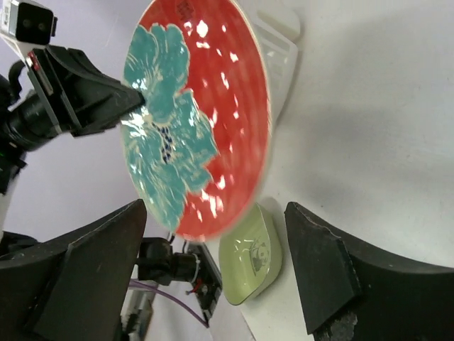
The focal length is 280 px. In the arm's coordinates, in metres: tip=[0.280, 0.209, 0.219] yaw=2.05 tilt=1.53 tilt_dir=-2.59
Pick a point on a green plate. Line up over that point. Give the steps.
Green plate: at (252, 258)
Spot straight below the gripper: (429, 263)
Error right in the image ≈ -0.264 m
Error up in the image ≈ 0.076 m
Image right, in the arm's axes = (cos(yaw), sin(yaw)) = (cos(2.05), sin(2.05)) = (-0.461, 0.887)
Image up, in the arm's axes = (-sin(yaw), cos(yaw)) = (-0.887, -0.461)
Move = error right × image right + error up × image up = -0.264 × (-0.461, 0.887) + 0.076 × (-0.887, -0.461) = (0.054, -0.269) m
Target = tip + move = (0.280, 0.209) + (0.054, -0.269) = (0.334, -0.060) m
Length of the move = √(0.054² + (-0.269)²) = 0.274 m
Lined up before moving (within 0.02 m)? 0.274 ≥ 0.02, so no
